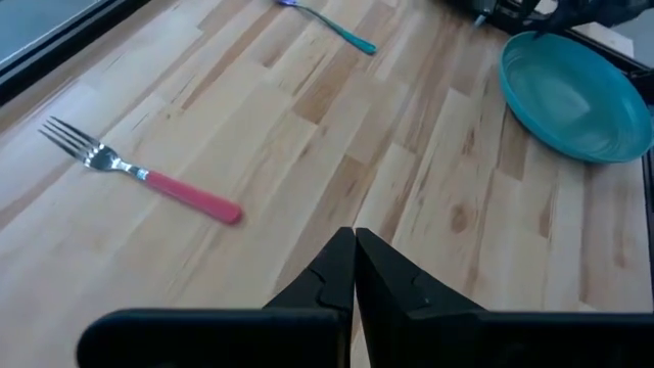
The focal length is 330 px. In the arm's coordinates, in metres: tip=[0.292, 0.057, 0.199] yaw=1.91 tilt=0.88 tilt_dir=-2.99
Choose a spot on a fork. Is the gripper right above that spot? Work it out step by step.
Fork: pixel (87, 149)
Going straight down, the gripper lands at: (290, 323)
Offset right in the image ≈ -0.206 m
Offset up in the image ≈ 0.151 m
Image right, in the arm's axes = (cos(yaw), sin(yaw)) = (cos(1.91), sin(1.91)) = (-0.333, 0.943)
Image up, in the arm's axes = (-sin(yaw), cos(yaw)) = (-0.943, -0.333)
Move = offset right × image right + offset up × image up = -0.206 × (-0.333, 0.943) + 0.151 × (-0.943, -0.333) = (-0.074, -0.245) m
New position = tip + move = (0.292, 0.057) + (-0.074, -0.245) = (0.218, -0.188) m
Distance to move = √((-0.074)² + (-0.245)²) = 0.256 m
Lined up (within 0.02 m)? 0.256 ≥ 0.02, so no
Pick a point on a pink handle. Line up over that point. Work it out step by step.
Pink handle: pixel (223, 210)
Going straight down, the gripper lands at: (290, 323)
Offset right in the image ≈ -0.071 m
Offset up in the image ≈ 0.100 m
Image right, in the arm's axes = (cos(yaw), sin(yaw)) = (cos(1.91), sin(1.91)) = (-0.333, 0.943)
Image up, in the arm's axes = (-sin(yaw), cos(yaw)) = (-0.943, -0.333)
Move = offset right × image right + offset up × image up = -0.071 × (-0.333, 0.943) + 0.100 × (-0.943, -0.333) = (-0.071, -0.100) m
New position = tip + move = (0.292, 0.057) + (-0.071, -0.100) = (0.221, -0.043) m
Distance to move = √((-0.071)² + (-0.100)²) = 0.123 m
Lined up to begin with (within 0.02 m)? 0.123 ≥ 0.02, so no
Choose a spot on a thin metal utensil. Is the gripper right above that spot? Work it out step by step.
Thin metal utensil: pixel (360, 42)
Going straight down, the gripper lands at: (290, 323)
Offset right in the image ≈ 0.078 m
Offset up in the image ≈ 0.378 m
Image right, in the arm's axes = (cos(yaw), sin(yaw)) = (cos(1.91), sin(1.91)) = (-0.333, 0.943)
Image up, in the arm's axes = (-sin(yaw), cos(yaw)) = (-0.943, -0.333)
Move = offset right × image right + offset up × image up = 0.078 × (-0.333, 0.943) + 0.378 × (-0.943, -0.333) = (-0.382, -0.052) m
New position = tip + move = (0.292, 0.057) + (-0.382, -0.052) = (-0.090, 0.005) m
Distance to move = √((-0.382)² + (-0.052)²) = 0.386 m
Lined up (within 0.02 m)? 0.386 ≥ 0.02, so no
